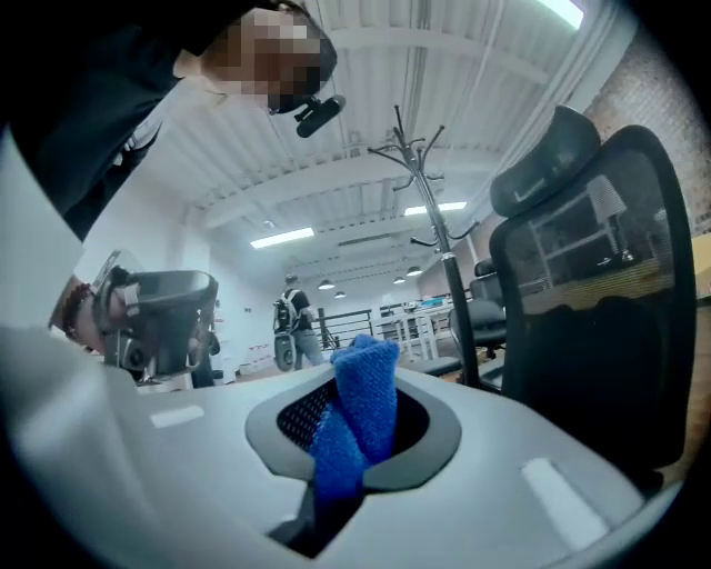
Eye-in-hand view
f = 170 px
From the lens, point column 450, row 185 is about 9.0 ft away.
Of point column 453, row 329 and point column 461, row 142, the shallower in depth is point column 453, row 329.
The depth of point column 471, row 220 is 11.9 ft.
